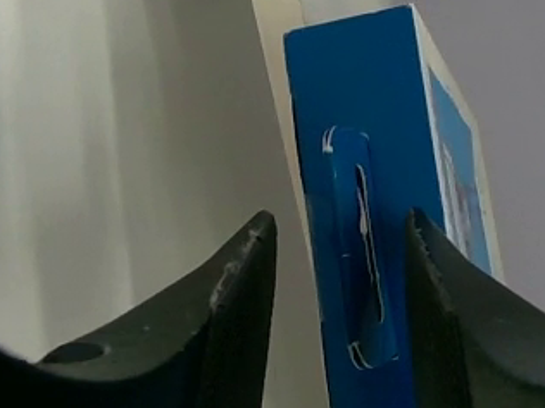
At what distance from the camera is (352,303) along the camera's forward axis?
15.2 cm

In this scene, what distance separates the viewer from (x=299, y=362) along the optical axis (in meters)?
0.32

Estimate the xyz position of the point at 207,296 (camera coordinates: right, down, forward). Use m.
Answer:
(-0.009, 0.013, 0.097)

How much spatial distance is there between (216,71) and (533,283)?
331 millimetres

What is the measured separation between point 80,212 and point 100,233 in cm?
1.1

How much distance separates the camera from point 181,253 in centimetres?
24.3

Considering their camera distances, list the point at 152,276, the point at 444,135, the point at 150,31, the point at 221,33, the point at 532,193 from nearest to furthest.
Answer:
the point at 444,135
the point at 152,276
the point at 150,31
the point at 221,33
the point at 532,193

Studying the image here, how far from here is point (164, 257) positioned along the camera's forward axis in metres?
0.23

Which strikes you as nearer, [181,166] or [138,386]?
[138,386]

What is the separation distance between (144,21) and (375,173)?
0.13 m

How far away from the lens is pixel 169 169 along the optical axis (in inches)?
9.61

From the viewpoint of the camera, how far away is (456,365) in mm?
75

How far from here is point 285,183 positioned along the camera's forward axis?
1.149 feet

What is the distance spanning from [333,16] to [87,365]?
193 mm

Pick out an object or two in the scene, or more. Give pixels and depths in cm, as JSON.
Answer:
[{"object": "flat blue-and-white box", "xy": [385, 92], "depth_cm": 15.5}]

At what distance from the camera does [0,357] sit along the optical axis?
40mm

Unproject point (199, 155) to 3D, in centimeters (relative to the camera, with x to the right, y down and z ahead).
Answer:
(-2.8, -1.9, 26.6)

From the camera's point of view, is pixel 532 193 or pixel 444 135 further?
pixel 532 193
